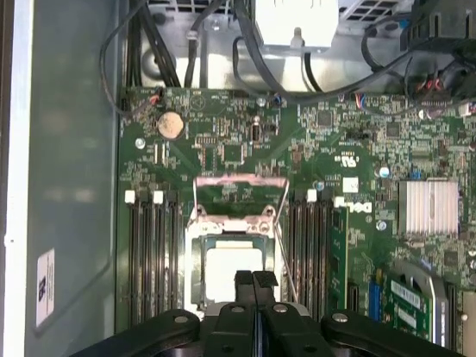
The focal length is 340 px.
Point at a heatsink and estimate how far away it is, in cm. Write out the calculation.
Pixel: (429, 203)
Edge pixels: (399, 207), (457, 207)
Span in the image = 457 − 399 = 58 px
Physical span ≈ 4.7 cm
Distance = focal length × physical span / span in the image = 340 × 4.7 / 58 = 27.6 cm
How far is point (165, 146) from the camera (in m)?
0.271
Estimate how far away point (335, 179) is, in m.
0.280
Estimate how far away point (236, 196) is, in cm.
27.4
